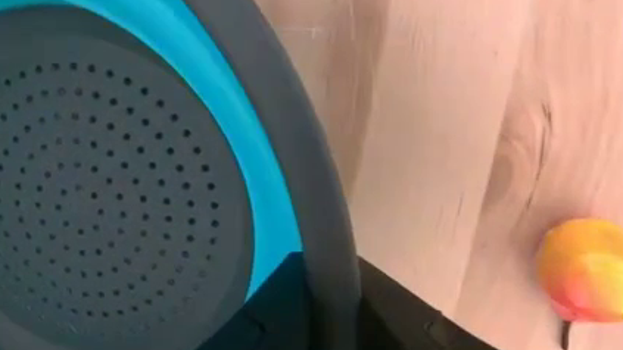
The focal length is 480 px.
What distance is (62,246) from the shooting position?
0.159 m

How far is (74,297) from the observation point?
16.2 centimetres

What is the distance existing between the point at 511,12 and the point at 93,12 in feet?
0.401

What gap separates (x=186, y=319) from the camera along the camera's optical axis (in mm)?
157

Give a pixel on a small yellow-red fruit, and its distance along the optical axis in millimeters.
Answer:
(594, 271), 138 millimeters

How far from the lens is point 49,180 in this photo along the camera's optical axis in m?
0.155

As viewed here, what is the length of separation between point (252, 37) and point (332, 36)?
7.7 cm

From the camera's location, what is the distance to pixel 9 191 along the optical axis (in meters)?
0.157

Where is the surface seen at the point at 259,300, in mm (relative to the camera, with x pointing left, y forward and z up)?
(9, 79, -21)

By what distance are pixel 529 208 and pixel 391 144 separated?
0.049m

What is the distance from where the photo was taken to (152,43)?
139mm

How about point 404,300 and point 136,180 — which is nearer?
point 404,300

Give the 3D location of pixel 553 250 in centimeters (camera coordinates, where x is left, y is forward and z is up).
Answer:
(-7.4, 15.0, -2.3)

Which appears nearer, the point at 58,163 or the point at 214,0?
the point at 214,0

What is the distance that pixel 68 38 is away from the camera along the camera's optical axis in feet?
0.463

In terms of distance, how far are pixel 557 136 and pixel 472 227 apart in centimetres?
3.8

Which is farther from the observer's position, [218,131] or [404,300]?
[218,131]

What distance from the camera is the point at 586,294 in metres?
0.137
